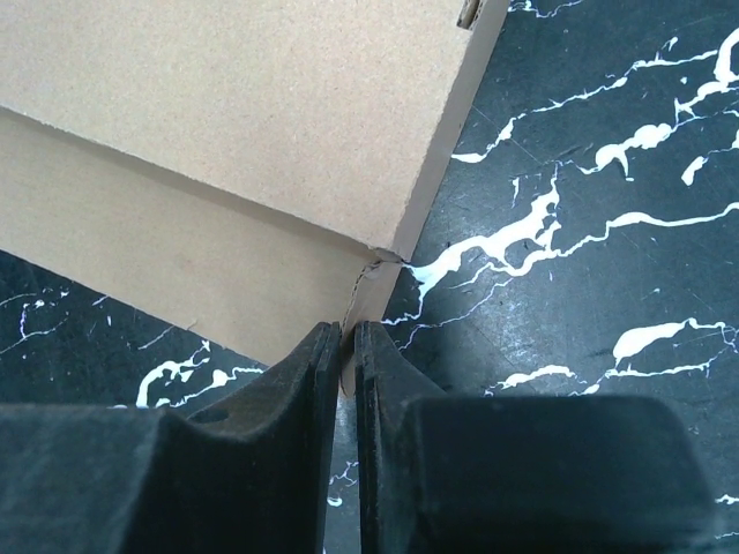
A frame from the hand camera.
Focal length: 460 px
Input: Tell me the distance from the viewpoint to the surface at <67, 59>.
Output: around 132 millimeters
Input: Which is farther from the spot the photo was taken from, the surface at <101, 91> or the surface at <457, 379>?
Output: the surface at <457, 379>
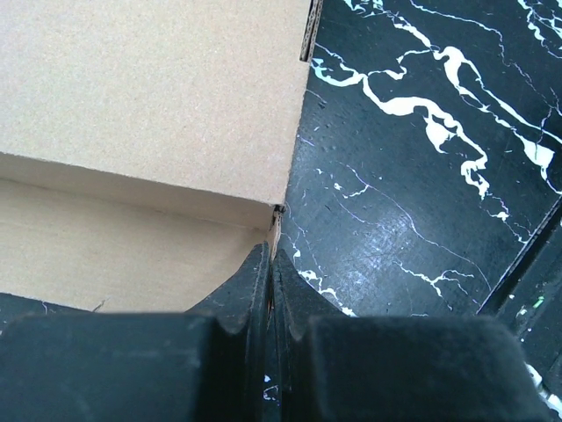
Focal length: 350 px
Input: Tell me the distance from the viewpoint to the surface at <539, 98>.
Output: around 209 millimeters
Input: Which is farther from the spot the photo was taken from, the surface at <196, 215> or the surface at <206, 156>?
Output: the surface at <196, 215>
